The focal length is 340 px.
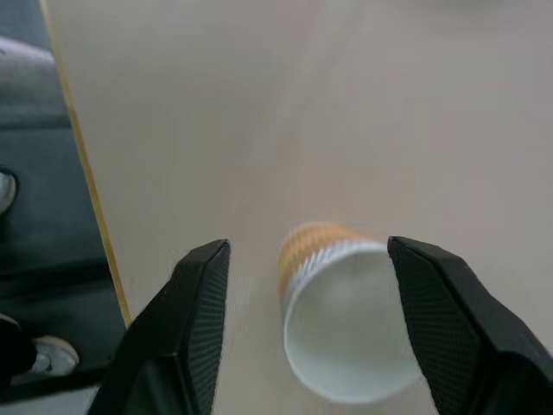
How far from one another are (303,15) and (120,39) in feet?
0.35

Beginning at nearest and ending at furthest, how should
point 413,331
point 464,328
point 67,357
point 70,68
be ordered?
point 464,328
point 413,331
point 70,68
point 67,357

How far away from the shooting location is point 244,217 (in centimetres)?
22.1

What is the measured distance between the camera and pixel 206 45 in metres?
0.20

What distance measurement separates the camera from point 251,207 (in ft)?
0.72

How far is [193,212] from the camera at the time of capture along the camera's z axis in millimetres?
218

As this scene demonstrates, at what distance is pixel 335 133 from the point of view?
0.22 meters

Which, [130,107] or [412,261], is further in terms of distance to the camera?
[130,107]

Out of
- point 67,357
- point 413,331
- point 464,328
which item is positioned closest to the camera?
point 464,328

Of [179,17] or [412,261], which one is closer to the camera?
[412,261]

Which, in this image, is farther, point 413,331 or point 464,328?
point 413,331

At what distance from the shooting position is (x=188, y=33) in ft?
0.65

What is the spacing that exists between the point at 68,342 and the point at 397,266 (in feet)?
4.14

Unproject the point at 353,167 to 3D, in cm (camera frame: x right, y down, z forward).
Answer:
(5.4, -2.7, 22.6)

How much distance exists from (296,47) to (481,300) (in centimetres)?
18.3

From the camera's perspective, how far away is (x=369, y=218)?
0.23 metres

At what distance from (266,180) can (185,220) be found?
0.191 ft

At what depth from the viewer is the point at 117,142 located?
0.20 meters

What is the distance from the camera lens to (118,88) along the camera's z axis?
197 mm

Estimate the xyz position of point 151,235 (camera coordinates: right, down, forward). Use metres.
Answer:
(-0.077, 0.018, 0.218)

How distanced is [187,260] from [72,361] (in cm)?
123.7

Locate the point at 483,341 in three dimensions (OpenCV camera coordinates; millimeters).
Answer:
(38, 24, 60)

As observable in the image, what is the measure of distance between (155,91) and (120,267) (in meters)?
0.11
